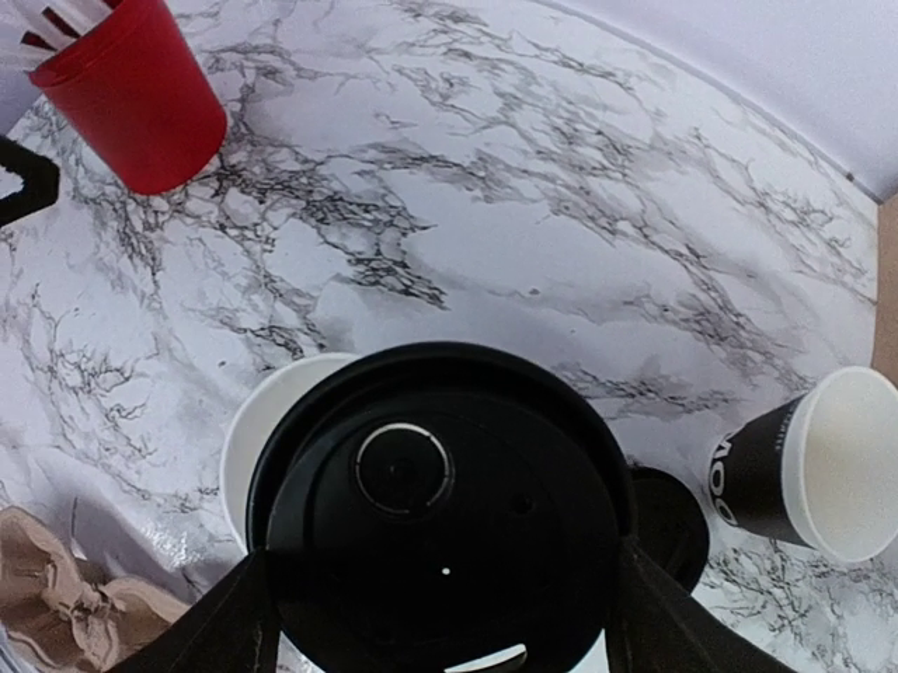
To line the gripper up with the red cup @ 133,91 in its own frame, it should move 19.3 centimeters to the left and 12.0 centimeters up.
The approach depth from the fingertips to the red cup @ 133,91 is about 22.2 centimeters.
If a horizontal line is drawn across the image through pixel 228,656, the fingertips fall above it.
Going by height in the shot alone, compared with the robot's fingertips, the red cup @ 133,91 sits higher.
